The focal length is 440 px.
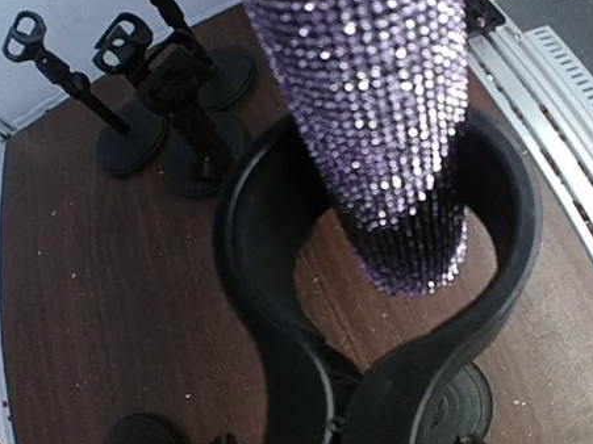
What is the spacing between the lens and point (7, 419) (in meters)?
0.48

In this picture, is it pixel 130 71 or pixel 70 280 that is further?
pixel 70 280

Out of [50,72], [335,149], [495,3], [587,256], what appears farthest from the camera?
[495,3]

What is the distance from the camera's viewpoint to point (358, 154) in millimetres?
83

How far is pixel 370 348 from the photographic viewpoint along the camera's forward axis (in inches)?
14.97

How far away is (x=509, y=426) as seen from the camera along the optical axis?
31.8cm

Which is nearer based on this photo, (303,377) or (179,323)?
(303,377)

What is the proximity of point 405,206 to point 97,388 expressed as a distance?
47.1 centimetres

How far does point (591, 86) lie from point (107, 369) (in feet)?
2.08

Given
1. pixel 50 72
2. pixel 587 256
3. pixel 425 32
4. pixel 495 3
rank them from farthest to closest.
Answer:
pixel 495 3, pixel 50 72, pixel 587 256, pixel 425 32

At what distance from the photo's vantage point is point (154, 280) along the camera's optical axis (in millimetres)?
474

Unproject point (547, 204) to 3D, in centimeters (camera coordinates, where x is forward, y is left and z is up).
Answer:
(38.0, -24.2, 1.8)

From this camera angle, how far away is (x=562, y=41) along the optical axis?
44.0cm

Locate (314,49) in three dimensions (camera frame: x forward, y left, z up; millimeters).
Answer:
(65, -2, 27)

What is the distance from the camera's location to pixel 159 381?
427 millimetres

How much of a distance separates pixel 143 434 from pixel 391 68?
43.7 cm

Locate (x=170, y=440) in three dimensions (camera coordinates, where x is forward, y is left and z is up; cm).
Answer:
(38.5, 12.7, -21.0)

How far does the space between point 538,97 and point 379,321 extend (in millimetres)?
299

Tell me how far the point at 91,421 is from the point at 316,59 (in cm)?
50.2

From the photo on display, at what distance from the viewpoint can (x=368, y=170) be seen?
0.09 meters

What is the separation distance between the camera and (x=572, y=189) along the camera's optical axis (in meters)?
0.38

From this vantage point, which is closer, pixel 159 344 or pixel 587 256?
pixel 587 256

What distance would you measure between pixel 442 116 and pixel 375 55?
21 mm
